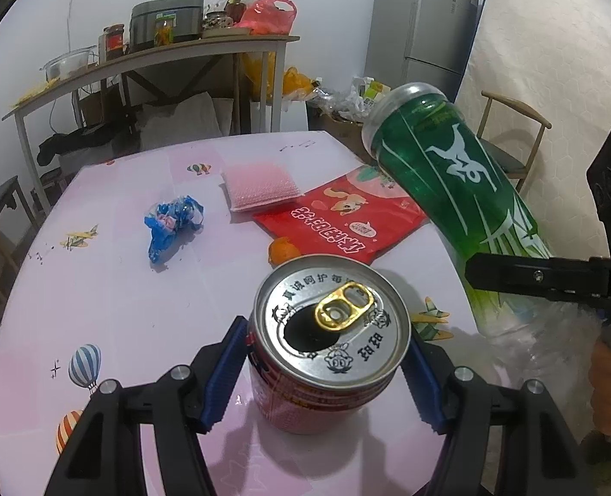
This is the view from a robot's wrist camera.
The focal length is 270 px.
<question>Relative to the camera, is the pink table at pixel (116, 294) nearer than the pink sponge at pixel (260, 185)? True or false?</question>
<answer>True.</answer>
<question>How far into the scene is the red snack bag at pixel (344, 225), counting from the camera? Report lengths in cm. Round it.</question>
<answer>Depth: 30 cm.</answer>
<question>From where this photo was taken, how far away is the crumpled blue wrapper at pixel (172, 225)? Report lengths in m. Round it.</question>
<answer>0.24 m.</answer>
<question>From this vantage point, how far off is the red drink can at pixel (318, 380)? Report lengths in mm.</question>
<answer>The red drink can at pixel (318, 380) sits about 81 mm away.</answer>
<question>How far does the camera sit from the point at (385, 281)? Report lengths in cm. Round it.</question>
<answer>I'd say 11 cm.</answer>
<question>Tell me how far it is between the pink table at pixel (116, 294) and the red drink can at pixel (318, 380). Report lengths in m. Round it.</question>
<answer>Just about 0.23 m.</answer>
